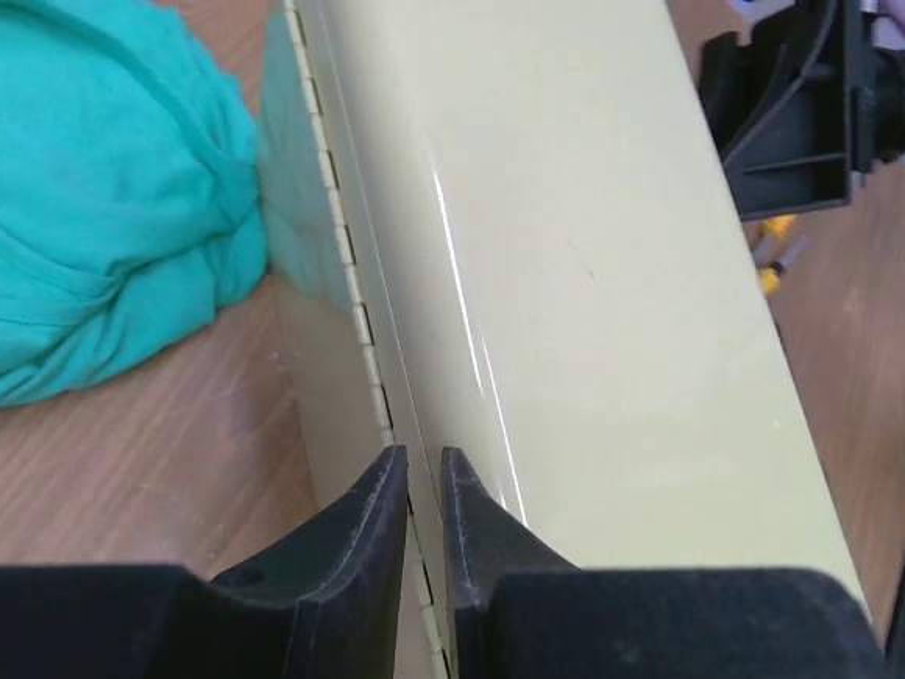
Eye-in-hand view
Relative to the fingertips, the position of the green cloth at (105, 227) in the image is higher.
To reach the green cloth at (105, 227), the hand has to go left.
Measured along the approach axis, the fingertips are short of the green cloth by 0.153 meters.
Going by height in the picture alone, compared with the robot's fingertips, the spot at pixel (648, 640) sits lower.
